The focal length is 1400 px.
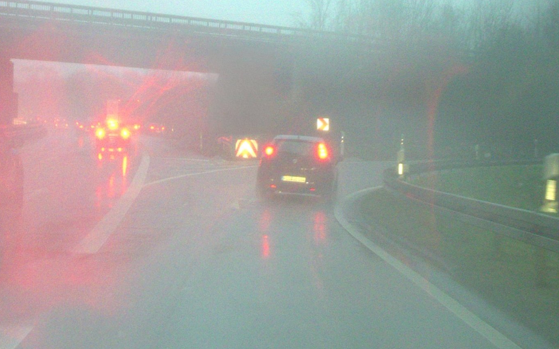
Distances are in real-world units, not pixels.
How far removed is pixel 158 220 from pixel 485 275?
3902 centimetres

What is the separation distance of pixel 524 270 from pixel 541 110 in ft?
7.26

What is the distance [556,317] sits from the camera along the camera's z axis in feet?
41.3

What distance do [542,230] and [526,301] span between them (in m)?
0.66

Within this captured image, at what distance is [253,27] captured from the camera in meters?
74.9

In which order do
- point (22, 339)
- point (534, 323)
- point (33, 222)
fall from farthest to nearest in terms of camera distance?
point (33, 222) > point (534, 323) > point (22, 339)

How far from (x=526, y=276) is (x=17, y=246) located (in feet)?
23.1

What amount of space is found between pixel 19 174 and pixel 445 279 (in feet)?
21.9

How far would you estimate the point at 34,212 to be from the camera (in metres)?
17.4

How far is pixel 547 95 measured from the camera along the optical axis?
1282 cm

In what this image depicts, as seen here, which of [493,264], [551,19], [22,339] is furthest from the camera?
[493,264]

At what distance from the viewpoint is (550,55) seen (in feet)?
42.0

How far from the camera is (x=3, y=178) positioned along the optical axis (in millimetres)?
17330

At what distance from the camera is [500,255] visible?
15589 mm

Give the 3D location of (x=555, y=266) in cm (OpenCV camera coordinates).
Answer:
(250, 83, 1277)

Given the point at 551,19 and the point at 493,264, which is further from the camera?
the point at 493,264

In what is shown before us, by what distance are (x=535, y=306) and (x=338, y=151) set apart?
47466mm

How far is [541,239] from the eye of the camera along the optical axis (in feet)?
42.1

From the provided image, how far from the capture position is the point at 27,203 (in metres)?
17.5

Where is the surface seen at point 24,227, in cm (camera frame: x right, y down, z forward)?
(-317, 65, 1732)

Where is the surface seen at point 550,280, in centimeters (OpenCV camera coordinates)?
(252, 98, 1314)

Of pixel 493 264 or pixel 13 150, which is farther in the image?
pixel 13 150
